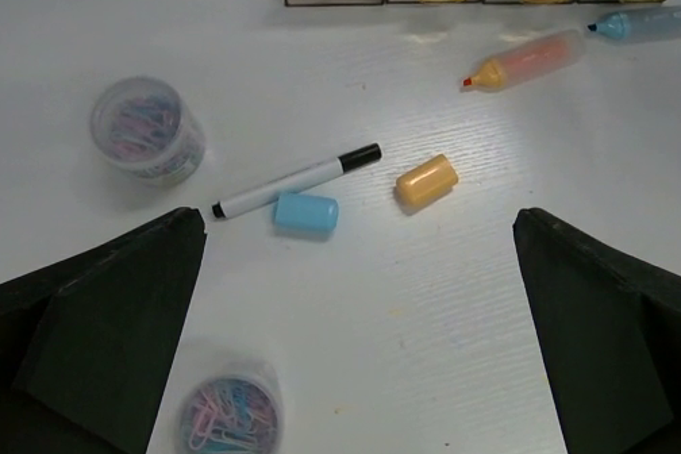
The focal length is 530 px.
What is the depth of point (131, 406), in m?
0.109
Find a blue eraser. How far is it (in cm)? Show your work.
Position in the image: (297, 212)
Edge pixels: (276, 208), (336, 217)
Apparent span = sqrt((336 - 276)^2 + (217 - 208)^2) = 61 px
True span: about 4.0 cm
Depth = focal length * true span / apparent span = 530 * 4.0 / 61 = 34.8 cm
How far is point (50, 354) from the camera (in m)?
0.083
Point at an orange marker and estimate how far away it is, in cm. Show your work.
Position in the image: (553, 52)
Edge pixels: (517, 48), (530, 79)
Apparent span = sqrt((530 - 517)^2 + (79 - 48)^2) = 34 px
True span: about 2.6 cm
Depth = focal length * true span / apparent span = 530 * 2.6 / 34 = 40.5 cm
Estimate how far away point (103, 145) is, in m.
0.315
